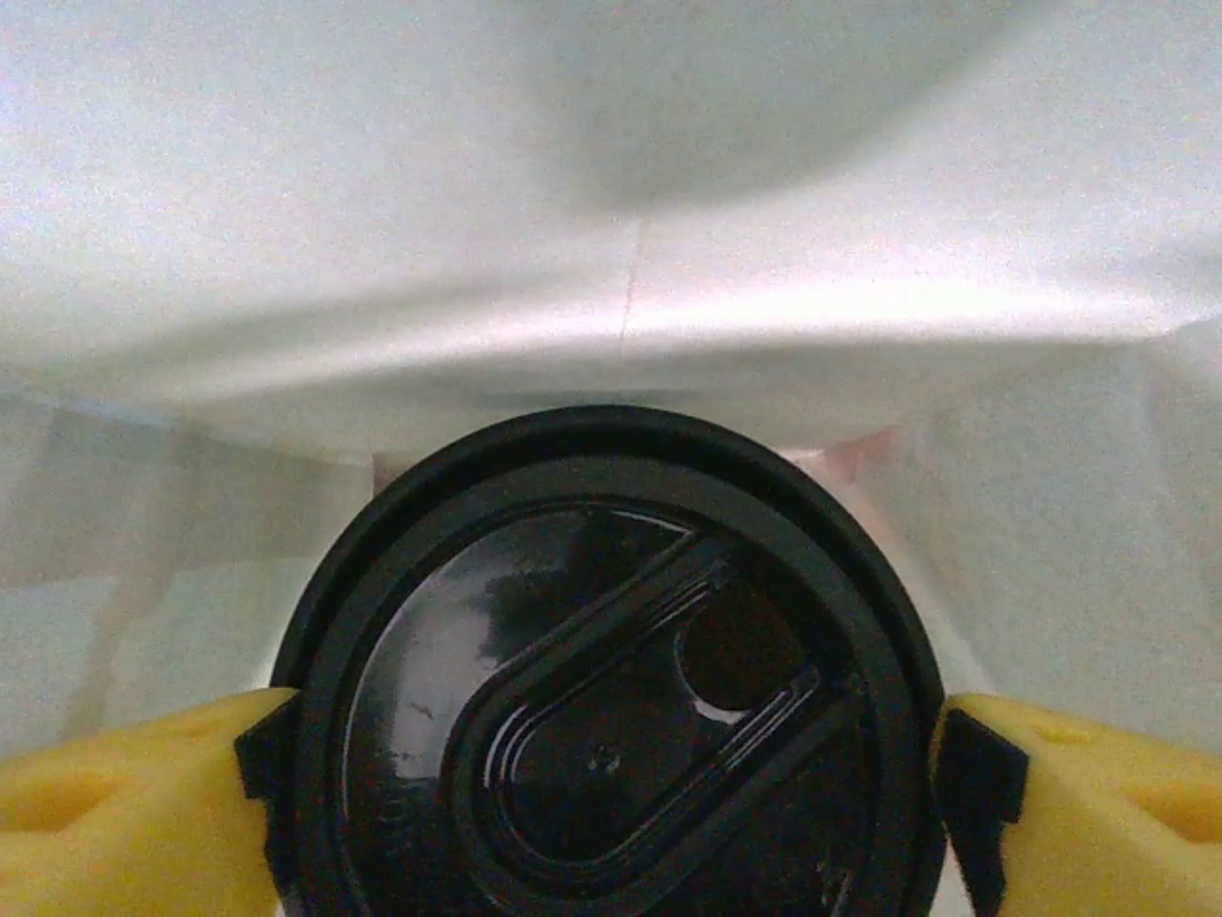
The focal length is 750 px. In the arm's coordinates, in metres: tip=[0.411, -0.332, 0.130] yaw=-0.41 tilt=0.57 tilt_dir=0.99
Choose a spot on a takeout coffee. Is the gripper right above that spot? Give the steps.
Takeout coffee: pixel (611, 669)
Spot straight below the gripper: (612, 706)
Gap right in the picture ≈ 0.000 m
Gap up in the picture ≈ 0.005 m
Picture right, in the arm's axes = (cos(yaw), sin(yaw)) = (cos(-0.41), sin(-0.41)) = (0.917, -0.399)
Picture up, in the arm's axes = (-sin(yaw), cos(yaw)) = (0.399, 0.917)
Move = gap right × picture right + gap up × picture up = 0.000 × (0.917, -0.399) + 0.005 × (0.399, 0.917) = (0.002, 0.005) m
Target = tip + move = (0.411, -0.332) + (0.002, 0.005) = (0.413, -0.327) m
Length of the move = √(0.002² + 0.005²) = 0.005 m
Lined up (within 0.02 m)? 0.005 < 0.02, so yes
